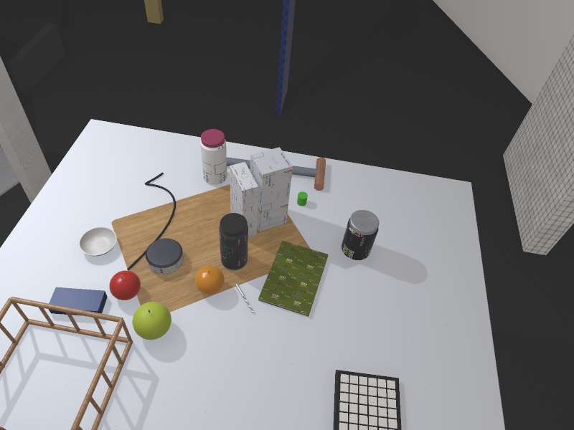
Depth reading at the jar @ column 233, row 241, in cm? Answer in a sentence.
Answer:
The distance between the lens and the jar @ column 233, row 241 is 101.6 centimetres.
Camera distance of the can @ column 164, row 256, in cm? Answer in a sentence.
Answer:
From where the picture was taken, the can @ column 164, row 256 is about 107.8 centimetres away.
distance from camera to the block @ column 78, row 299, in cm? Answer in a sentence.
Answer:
Judging by eye, the block @ column 78, row 299 is 100.1 centimetres from the camera.
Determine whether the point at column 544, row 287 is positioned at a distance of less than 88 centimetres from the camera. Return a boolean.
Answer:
False
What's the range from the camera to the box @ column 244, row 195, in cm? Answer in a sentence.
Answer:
In this image, the depth of the box @ column 244, row 195 is roughly 104.8 centimetres.
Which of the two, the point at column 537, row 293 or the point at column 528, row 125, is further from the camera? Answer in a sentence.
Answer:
Between the point at column 537, row 293 and the point at column 528, row 125, the one lying at greater depth is the point at column 528, row 125.
